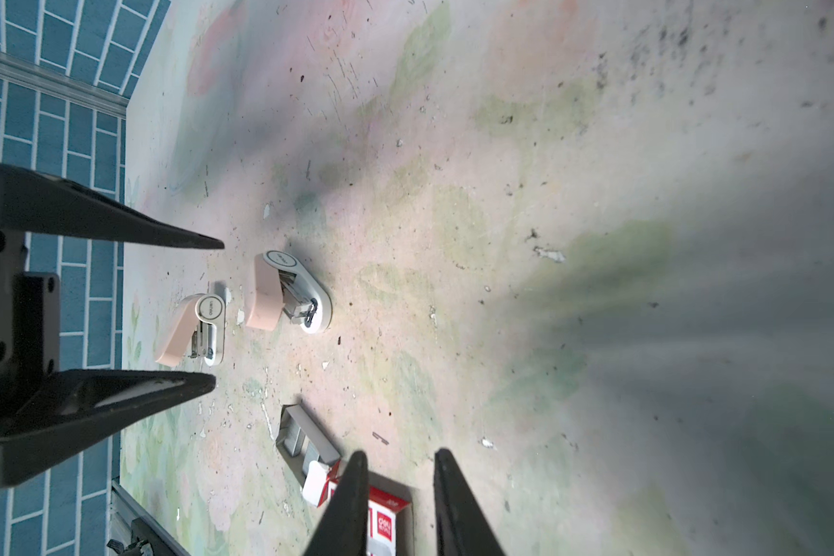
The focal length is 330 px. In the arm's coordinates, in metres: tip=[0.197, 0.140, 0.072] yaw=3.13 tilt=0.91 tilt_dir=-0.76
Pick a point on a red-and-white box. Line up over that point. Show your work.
Red-and-white box: at (389, 528)
Going straight down, the gripper lands at: (489, 418)
Gap right in the picture ~ -0.045 m
Gap up in the picture ~ -0.053 m
Picture right, in the arm's axes = (cos(yaw), sin(yaw)) = (cos(3.13), sin(3.13)) = (-1.000, 0.012)
Picture up, in the arm's axes = (-sin(yaw), cos(yaw)) = (-0.012, -1.000)
Move = gap right * picture right + gap up * picture up = -0.045 * (-1.000, 0.012) + (-0.053) * (-0.012, -1.000) = (0.046, 0.052) m
New position = tip + move = (0.197, 0.140) + (0.046, 0.052) = (0.243, 0.192) m
Length of the move = sqrt(0.046**2 + 0.052**2) = 0.069 m
Already lined up (within 0.02 m)? 0.069 >= 0.02, so no
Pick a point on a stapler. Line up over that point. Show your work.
Stapler: at (277, 280)
Going straight down, the gripper lands at: (489, 418)
Gap right in the picture ~ -0.123 m
Gap up in the picture ~ 0.061 m
Picture right, in the arm's axes = (cos(yaw), sin(yaw)) = (cos(3.13), sin(3.13)) = (-1.000, 0.012)
Picture up, in the arm's axes = (-sin(yaw), cos(yaw)) = (-0.012, -1.000)
Move = gap right * picture right + gap up * picture up = -0.123 * (-1.000, 0.012) + 0.061 * (-0.012, -1.000) = (0.122, -0.062) m
New position = tip + move = (0.197, 0.140) + (0.122, -0.062) = (0.319, 0.078) m
Length of the move = sqrt(0.122**2 + (-0.062)**2) = 0.137 m
Already lined up (within 0.02 m)? 0.137 >= 0.02, so no
